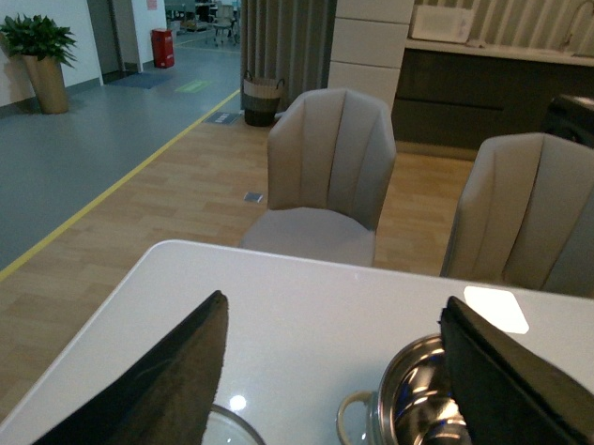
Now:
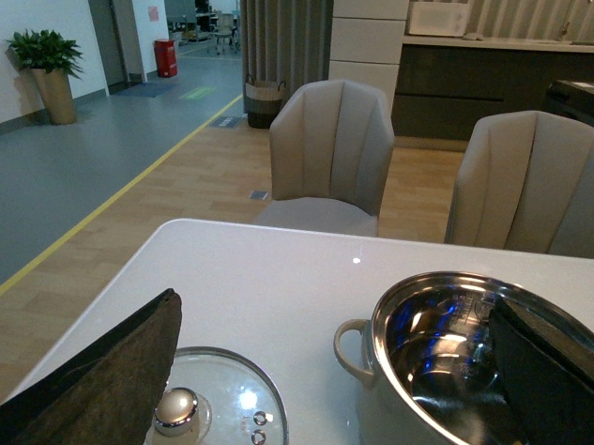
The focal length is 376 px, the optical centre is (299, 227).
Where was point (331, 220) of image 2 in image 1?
[328, 233]
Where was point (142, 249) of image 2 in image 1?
[129, 275]
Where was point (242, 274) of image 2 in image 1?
[235, 309]
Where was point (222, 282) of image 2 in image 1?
hidden
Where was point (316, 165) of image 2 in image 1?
[314, 175]
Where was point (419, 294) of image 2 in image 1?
[429, 357]
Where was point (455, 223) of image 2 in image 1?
[456, 246]
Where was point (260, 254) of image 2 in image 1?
[255, 286]
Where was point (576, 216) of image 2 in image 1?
[578, 244]
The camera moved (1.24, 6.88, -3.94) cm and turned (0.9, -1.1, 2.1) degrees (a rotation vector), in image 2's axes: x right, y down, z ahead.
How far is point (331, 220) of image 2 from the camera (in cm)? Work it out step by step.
Match in image 1: (328, 233)
Lens distortion: small
Without the rotation = (328, 233) rotated by (-0.9, 1.1, -2.1) degrees = (336, 238)
Parallax in y = 238 - 220 = 18 px
Pixels from centre = 238 - 227 = 11 px
Depth = (focal length * move down - pixels from centre * move ahead) / parallax = (376 * 6.88 - 11 * (-3.94)) / 18 = (2586.88 - (-43.34)) / 18 = 2630.22 / 18 = 146.1 cm
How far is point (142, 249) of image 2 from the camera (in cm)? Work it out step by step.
Match in image 1: (129, 275)
Lens distortion: small
Without the rotation = (129, 275) rotated by (-0.9, 1.1, -2.1) degrees = (139, 287)
Parallax in y = 287 - 249 = 38 px
Pixels from centre = 287 - 227 = 60 px
Depth = (focal length * move down - pixels from centre * move ahead) / parallax = (376 * 6.88 - 60 * (-3.94)) / 38 = (2586.88 - (-236.4)) / 38 = 2823.28 / 38 = 74.3 cm
